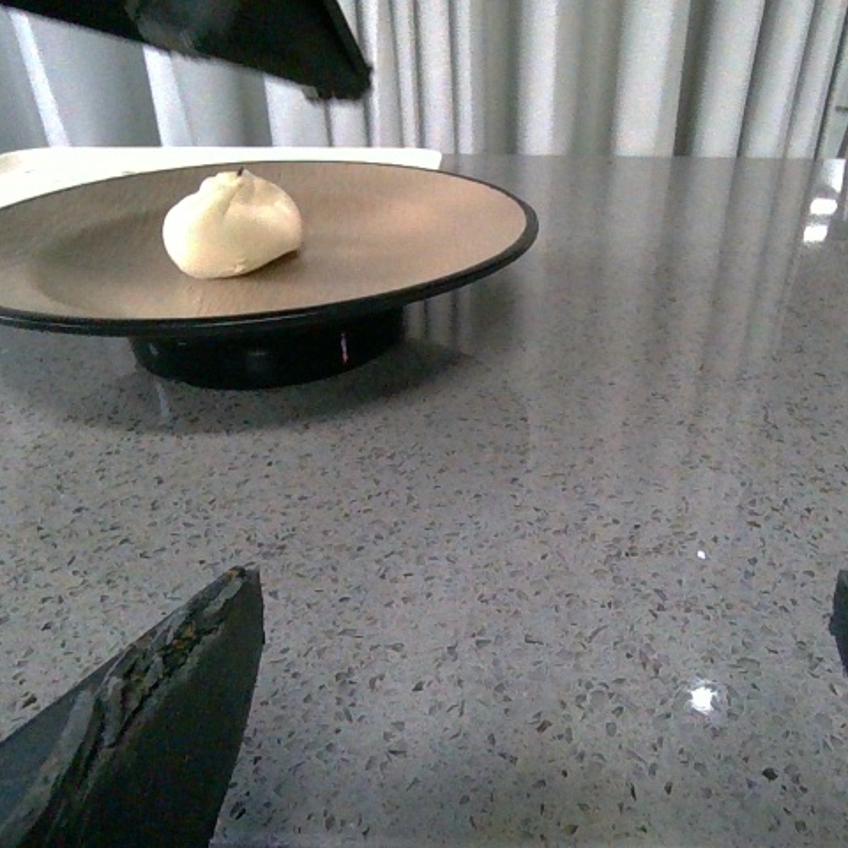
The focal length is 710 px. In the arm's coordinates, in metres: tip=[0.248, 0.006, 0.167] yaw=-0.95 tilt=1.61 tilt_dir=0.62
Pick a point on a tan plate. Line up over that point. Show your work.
Tan plate: at (73, 260)
Where the gripper would land: (529, 789)
Error right in the image ≈ -0.170 m
Error up in the image ≈ 0.202 m
Image right, in the arm's axes = (cos(yaw), sin(yaw)) = (cos(-0.95), sin(-0.95)) = (0.582, -0.813)
Image up, in the arm's axes = (-sin(yaw), cos(yaw)) = (0.813, 0.582)
Move = error right * image right + error up * image up = -0.170 * (0.582, -0.813) + 0.202 * (0.813, 0.582) = (0.065, 0.256) m
New position = tip + move = (0.248, 0.006) + (0.065, 0.256) = (0.313, 0.262) m
Distance to move = sqrt(0.065^2 + 0.256^2) = 0.264 m
Already lined up (within 0.02 m)? 0.264 >= 0.02, so no
